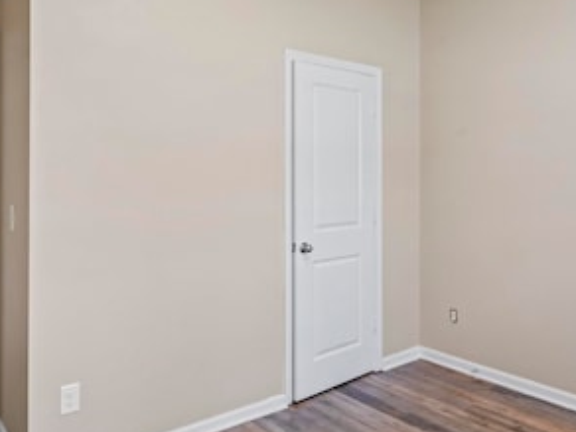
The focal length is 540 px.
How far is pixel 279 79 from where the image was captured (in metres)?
3.11

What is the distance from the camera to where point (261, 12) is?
3.01 m

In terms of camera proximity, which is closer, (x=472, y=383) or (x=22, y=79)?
(x=22, y=79)

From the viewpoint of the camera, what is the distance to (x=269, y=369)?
3199 mm

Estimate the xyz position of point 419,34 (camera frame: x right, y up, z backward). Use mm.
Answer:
(988, 1366, -3873)

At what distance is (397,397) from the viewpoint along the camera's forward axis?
3.37m

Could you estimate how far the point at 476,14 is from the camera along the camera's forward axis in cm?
347

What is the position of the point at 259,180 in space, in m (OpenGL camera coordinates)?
(-0.15, 0.21, -3.08)

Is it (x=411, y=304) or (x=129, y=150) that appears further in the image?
(x=411, y=304)

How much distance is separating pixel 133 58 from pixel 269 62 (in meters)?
0.81

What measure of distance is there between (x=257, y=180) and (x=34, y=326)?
1290 mm

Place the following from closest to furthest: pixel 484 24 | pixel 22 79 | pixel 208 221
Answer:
pixel 22 79 < pixel 208 221 < pixel 484 24

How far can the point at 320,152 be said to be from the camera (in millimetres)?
3352

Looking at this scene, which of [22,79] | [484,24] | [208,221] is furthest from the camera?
[484,24]

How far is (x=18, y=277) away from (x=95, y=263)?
0.33m

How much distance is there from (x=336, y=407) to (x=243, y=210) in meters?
1.29

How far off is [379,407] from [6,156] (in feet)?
7.92

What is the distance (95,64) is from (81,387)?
1445 millimetres

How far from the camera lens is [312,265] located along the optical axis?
3354 mm

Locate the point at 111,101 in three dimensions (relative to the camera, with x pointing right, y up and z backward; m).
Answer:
(-0.81, 0.54, -2.52)

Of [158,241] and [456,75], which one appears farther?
[456,75]

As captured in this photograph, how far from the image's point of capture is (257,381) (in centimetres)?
315

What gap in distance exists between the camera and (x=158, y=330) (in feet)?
9.07
